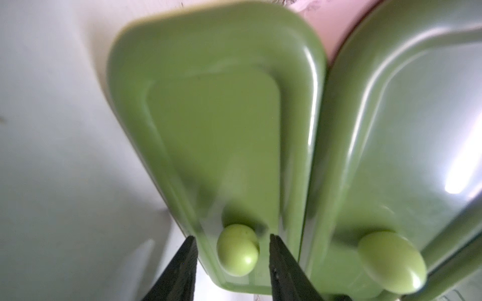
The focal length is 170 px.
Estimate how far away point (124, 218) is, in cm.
6.4
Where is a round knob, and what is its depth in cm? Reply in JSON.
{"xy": [392, 260], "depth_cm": 7.5}
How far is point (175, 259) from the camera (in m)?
0.07
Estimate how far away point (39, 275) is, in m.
0.04
